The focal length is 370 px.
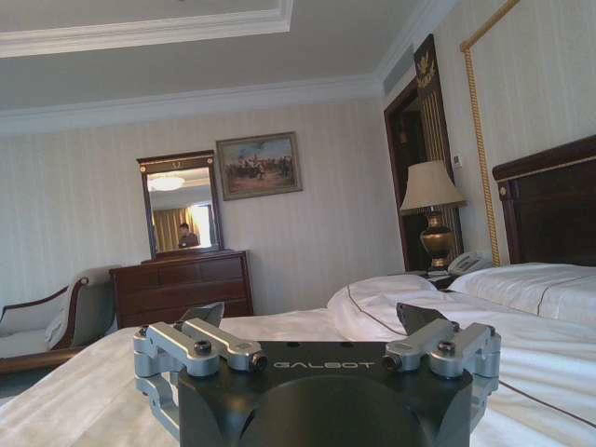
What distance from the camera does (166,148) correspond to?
3.600 m

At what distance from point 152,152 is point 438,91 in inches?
103.66

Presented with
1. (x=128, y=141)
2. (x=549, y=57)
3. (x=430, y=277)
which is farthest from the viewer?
(x=128, y=141)

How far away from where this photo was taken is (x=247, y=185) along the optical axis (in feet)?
11.957

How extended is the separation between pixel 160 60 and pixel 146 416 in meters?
2.821

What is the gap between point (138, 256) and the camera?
3.533 metres

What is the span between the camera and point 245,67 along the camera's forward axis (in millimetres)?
3217

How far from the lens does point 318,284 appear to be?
3662 millimetres

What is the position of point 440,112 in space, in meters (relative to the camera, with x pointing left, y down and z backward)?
(-1.053, -0.822, -2.607)

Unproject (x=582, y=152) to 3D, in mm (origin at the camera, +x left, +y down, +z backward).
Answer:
(-1173, -303, -1472)

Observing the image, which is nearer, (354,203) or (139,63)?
(139,63)

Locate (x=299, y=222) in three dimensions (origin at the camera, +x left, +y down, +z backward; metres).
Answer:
(-0.053, -0.045, -3.675)

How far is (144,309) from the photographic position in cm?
308.6

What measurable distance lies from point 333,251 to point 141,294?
183.1 cm

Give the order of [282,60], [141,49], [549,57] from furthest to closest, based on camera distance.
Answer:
[282,60] → [141,49] → [549,57]

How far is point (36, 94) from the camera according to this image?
311.7 cm

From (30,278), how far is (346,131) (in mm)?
3406

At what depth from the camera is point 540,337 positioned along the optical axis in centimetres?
91.8

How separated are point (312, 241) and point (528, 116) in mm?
2232

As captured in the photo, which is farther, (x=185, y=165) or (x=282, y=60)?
(x=185, y=165)

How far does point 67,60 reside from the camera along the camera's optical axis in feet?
8.789

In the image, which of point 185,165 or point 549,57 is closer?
point 549,57

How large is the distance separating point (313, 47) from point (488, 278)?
237.7 centimetres
